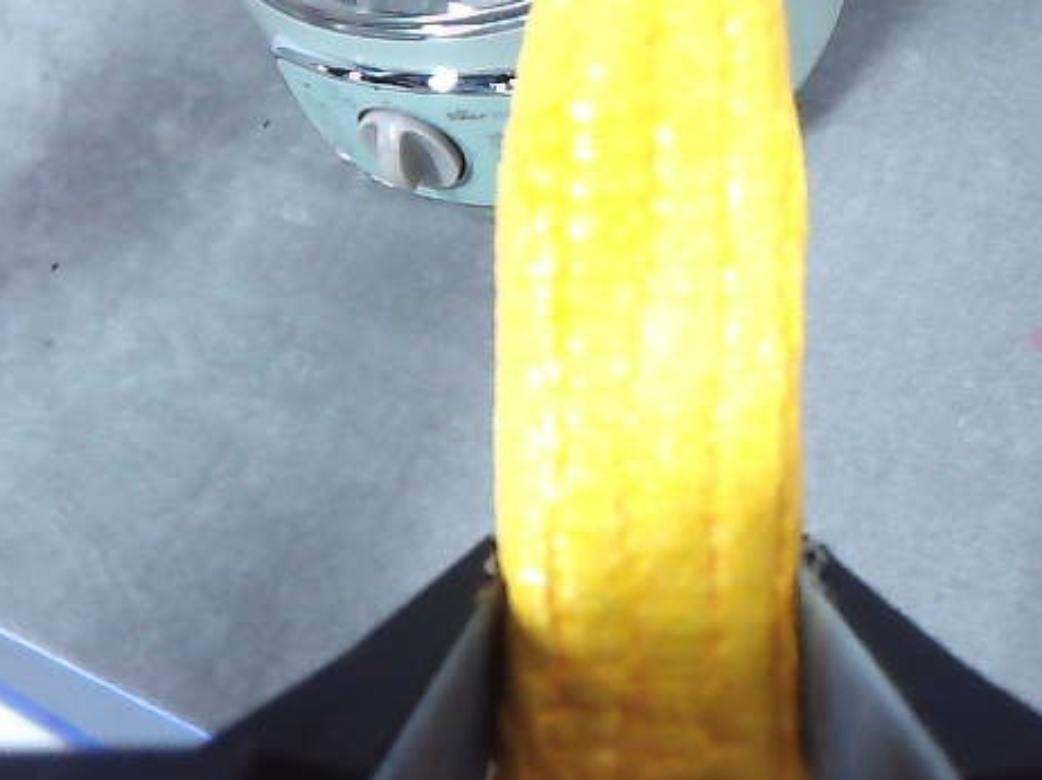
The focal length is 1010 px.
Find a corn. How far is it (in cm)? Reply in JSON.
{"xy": [652, 172], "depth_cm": 10.9}
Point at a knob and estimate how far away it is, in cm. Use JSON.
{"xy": [411, 154], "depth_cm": 36.4}
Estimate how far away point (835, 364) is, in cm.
39.6
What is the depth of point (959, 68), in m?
0.433
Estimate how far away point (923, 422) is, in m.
0.381
